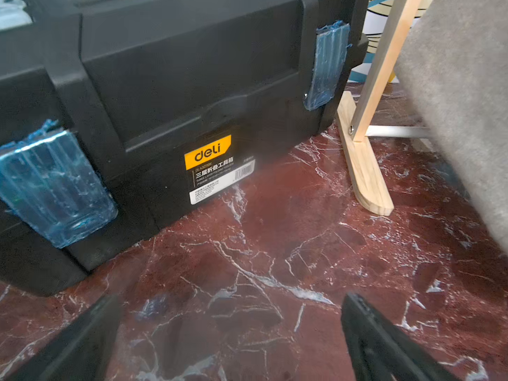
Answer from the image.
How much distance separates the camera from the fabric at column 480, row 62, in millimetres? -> About 195mm from the camera.
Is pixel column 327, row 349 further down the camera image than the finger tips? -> Yes.
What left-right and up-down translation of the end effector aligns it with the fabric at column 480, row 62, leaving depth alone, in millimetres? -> 212mm right and 76mm up should do it.
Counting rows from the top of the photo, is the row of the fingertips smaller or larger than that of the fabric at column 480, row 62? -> The row number is larger for the fingertips.
